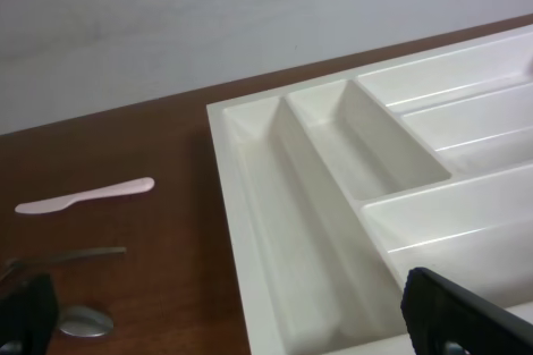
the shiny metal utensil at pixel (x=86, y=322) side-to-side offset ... 4.4 inches left
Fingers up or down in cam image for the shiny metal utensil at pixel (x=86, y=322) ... down
